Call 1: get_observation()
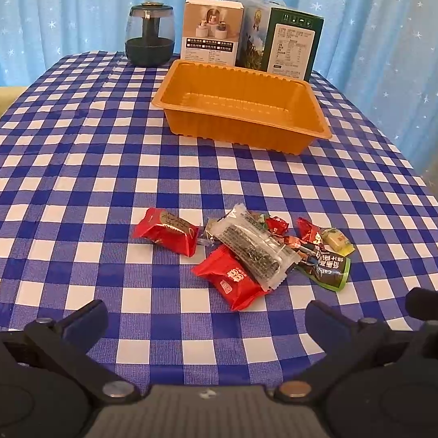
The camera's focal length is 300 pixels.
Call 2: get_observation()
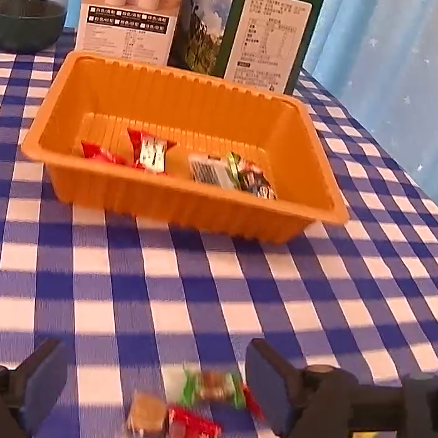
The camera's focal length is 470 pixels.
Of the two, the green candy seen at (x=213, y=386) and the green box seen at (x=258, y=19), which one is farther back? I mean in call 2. The green box.
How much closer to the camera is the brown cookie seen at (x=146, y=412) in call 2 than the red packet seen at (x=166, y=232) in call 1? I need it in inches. 1.6 inches.
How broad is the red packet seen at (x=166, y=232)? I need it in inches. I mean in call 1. 1.4 inches.
